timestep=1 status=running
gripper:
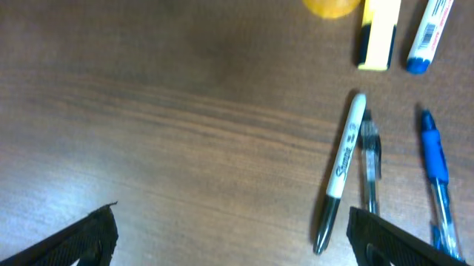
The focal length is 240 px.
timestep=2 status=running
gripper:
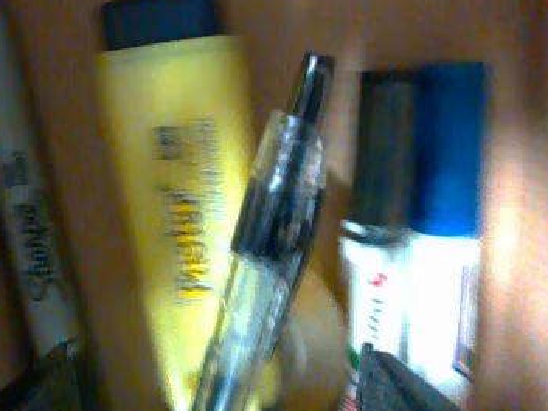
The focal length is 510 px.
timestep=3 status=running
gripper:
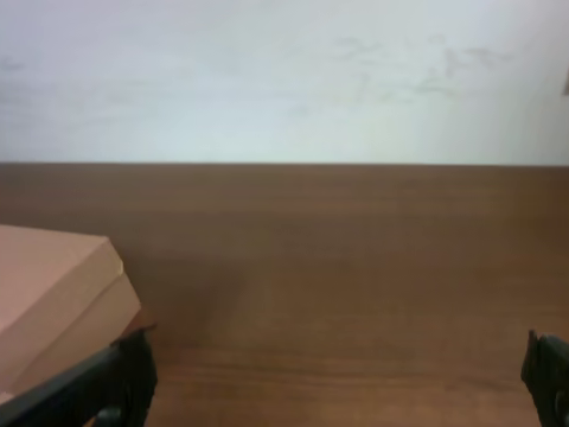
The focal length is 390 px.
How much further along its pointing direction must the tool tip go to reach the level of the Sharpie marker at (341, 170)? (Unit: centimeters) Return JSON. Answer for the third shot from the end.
{"result_cm": 9.1}
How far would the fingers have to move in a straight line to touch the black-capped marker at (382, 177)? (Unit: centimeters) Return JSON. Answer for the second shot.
{"result_cm": 5.4}
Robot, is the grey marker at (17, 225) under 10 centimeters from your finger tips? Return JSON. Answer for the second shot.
{"result": true}
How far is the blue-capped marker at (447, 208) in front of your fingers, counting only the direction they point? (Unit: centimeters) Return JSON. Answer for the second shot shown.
{"result_cm": 2.7}
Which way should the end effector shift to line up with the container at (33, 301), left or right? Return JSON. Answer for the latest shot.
{"result": "left"}
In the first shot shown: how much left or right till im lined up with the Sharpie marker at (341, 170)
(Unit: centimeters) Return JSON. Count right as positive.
{"right_cm": 8.5}
